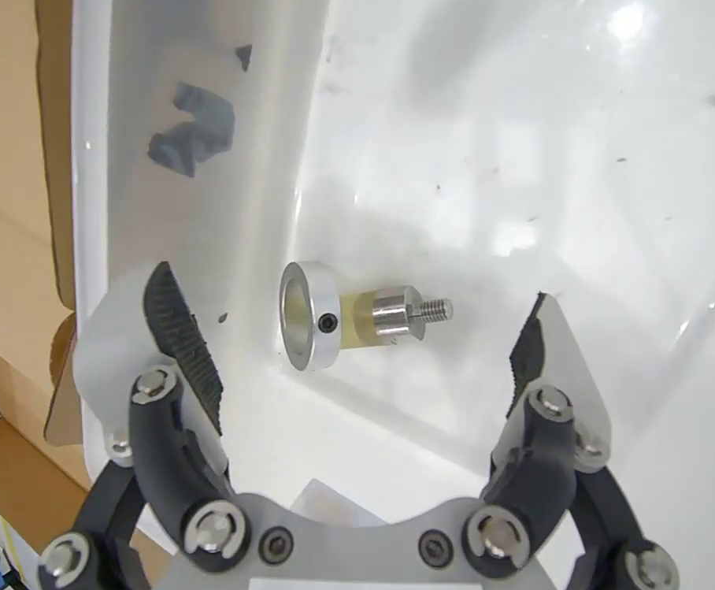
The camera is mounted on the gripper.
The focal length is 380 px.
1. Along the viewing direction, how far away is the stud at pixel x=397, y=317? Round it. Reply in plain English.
In this image, the depth of the stud at pixel x=397, y=317 is roughly 15 cm.
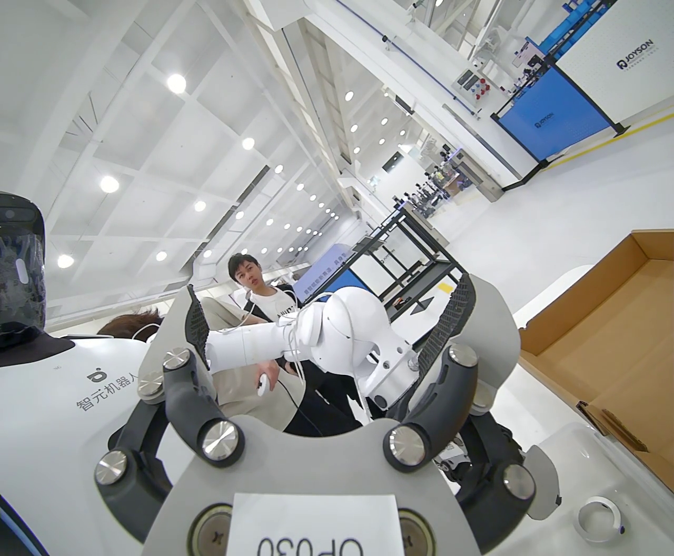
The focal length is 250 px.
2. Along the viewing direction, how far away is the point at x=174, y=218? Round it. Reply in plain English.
In this image, the depth of the point at x=174, y=218 is roughly 403 cm.
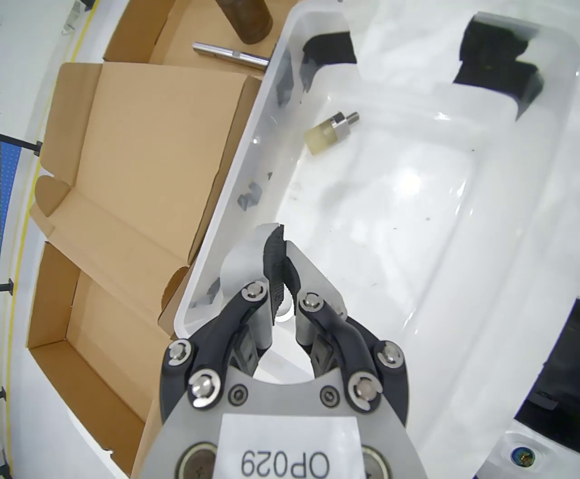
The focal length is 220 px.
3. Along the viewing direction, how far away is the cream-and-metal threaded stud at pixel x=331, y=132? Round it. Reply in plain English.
In this image, the depth of the cream-and-metal threaded stud at pixel x=331, y=132 is roughly 22 cm.
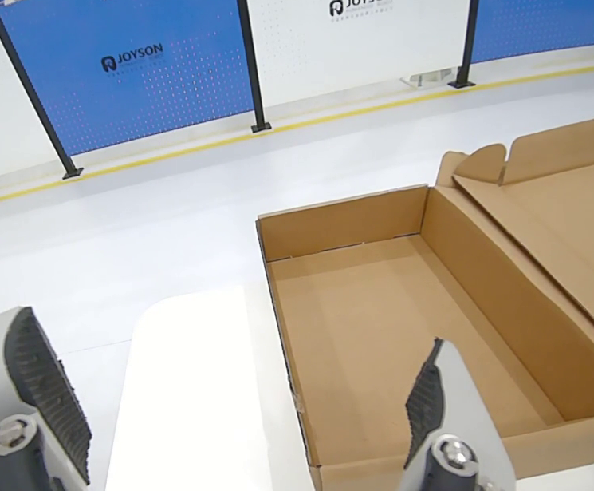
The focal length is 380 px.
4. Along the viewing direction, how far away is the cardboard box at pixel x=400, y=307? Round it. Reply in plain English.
In this image, the depth of the cardboard box at pixel x=400, y=307 is roughly 42 cm.
